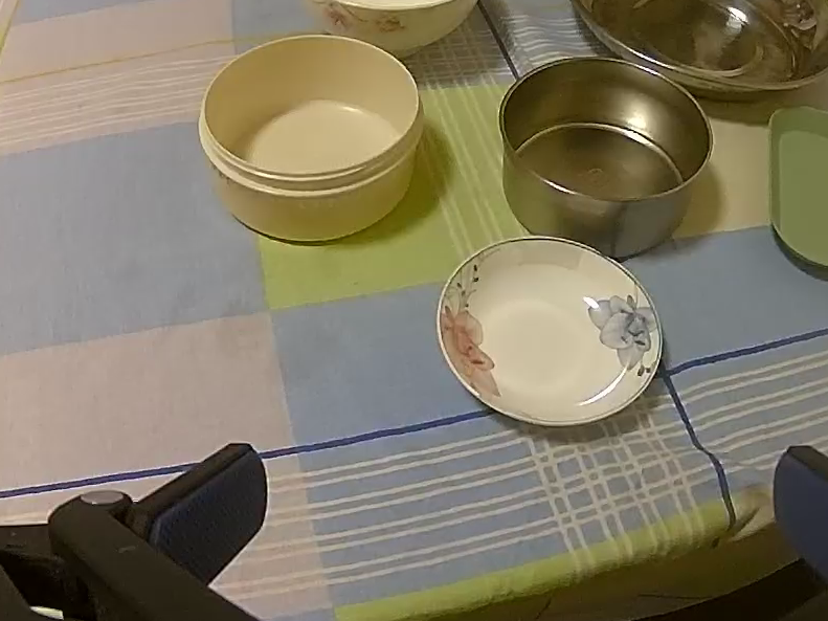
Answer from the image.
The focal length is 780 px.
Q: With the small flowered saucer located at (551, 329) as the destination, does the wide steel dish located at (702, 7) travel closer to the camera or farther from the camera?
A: closer
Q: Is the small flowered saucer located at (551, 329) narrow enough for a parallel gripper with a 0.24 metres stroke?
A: yep
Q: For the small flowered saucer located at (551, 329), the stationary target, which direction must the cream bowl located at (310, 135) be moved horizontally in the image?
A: right
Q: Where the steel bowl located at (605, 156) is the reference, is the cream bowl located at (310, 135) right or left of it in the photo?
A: left
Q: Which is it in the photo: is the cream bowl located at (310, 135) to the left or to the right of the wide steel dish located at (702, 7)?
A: left
